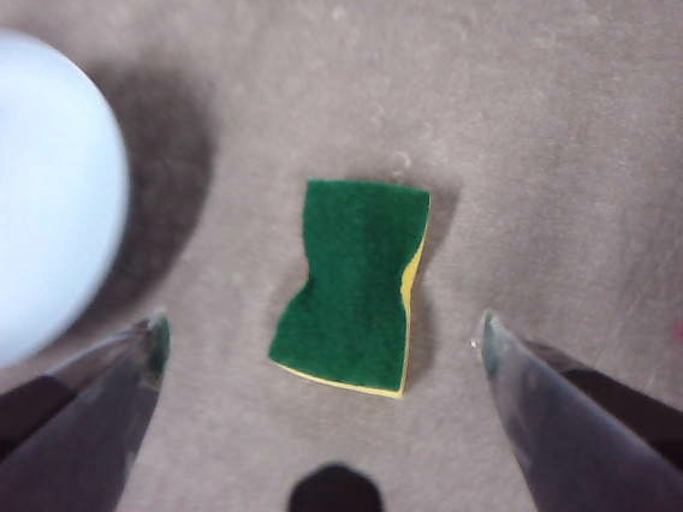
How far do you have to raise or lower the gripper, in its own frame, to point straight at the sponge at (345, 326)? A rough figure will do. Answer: Go 7 centimetres down.
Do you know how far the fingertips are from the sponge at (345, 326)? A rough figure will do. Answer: The gap is 13 centimetres.
